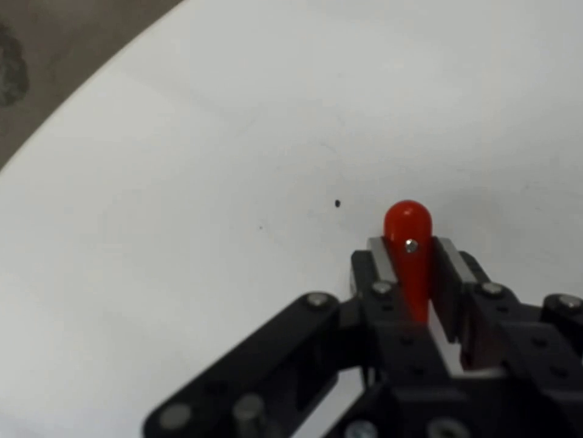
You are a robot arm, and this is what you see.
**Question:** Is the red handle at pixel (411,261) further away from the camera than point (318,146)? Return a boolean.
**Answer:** false

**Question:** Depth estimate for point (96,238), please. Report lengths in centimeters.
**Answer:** 21.6

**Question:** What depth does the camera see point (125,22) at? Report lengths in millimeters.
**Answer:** 1074

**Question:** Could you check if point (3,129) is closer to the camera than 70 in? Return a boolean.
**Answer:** true

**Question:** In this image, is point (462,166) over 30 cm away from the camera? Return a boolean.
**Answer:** false

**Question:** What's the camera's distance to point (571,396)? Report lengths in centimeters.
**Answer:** 7.7

